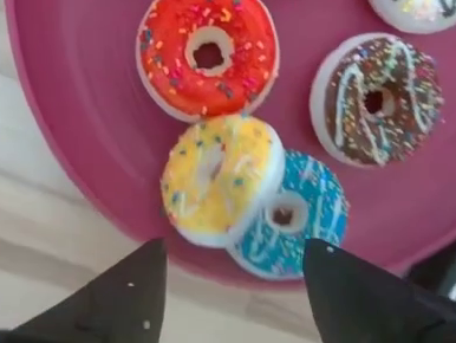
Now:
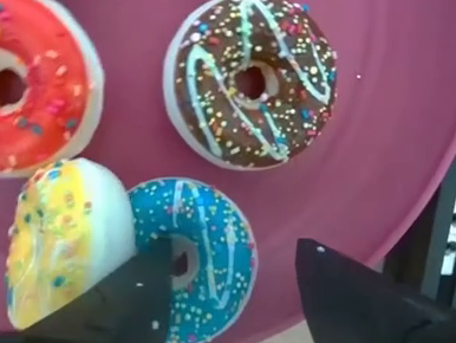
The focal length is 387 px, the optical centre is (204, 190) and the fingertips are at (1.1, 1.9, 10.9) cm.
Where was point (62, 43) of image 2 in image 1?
[267, 39]
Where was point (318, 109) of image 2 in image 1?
[418, 135]
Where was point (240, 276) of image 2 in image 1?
[336, 238]
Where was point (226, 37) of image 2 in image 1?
[376, 64]
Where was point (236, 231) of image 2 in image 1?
[342, 205]
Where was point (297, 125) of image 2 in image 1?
[400, 142]
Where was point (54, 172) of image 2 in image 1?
[249, 123]
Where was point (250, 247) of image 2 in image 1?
[346, 219]
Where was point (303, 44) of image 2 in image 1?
[424, 86]
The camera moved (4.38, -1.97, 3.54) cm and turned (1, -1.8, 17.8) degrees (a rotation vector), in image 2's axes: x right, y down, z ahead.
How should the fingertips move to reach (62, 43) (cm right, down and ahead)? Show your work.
In image 1: (267, 39)
Lens distortion: small
Without the rotation = (267, 39) rotated by (-1, 1.8, -17.8) degrees = (231, 32)
Shift in x = 231 - 62 = 169 px
Pixels from centre = 231 - 204 = 27 px
Depth = (focal length * move right - pixels from centre * move ahead) / shift = (387 * 4.38 - 27 * 3.54) / 169 = (1695.06 - 95.58) / 169 = 1599.48 / 169 = 9.5 cm
Right of the camera = (x - centre x) * depth / focal length = (62 - 204) * 9.5 / 387 = -3.5 cm
Down from the camera = (y - centre y) * depth / focal length = (43 - 190) * 9.5 / 387 = -3.6 cm
Offset = (right, down, depth) - fingertips = (-3.5, -3.6, 9.5) - (1.1, 1.9, 10.9) = (-4.6, -5.5, -1.4) cm
Would closing now pinch that exact spot? no
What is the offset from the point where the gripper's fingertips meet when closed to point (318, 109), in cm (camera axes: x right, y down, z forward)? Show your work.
In image 1: (418, 135)
Lens distortion: small
Without the rotation = (418, 135) rotated by (-1, 1.8, -17.8) degrees = (407, 75)
Shift in x = 407 - 318 = 89 px
Pixels from centre = 407 - 204 = 203 px
Depth = (focal length * move right - pixels from centre * move ahead) / shift = (387 * 4.38 - 203 * 3.54) / 89 = (1695.06 - 718.62) / 89 = 976.44 / 89 = 11.0 cm
Right of the camera = (x - centre x) * depth / focal length = (318 - 204) * 11.0 / 387 = 3.2 cm
Down from the camera = (y - centre y) * depth / focal length = (109 - 190) * 11.0 / 387 = -2.3 cm
Offset = (right, down, depth) - fingertips = (3.2, -2.3, 11.0) - (1.1, 1.9, 10.9) = (2.1, -4.2, 0.1) cm
Would closing now pinch that exact spot? no
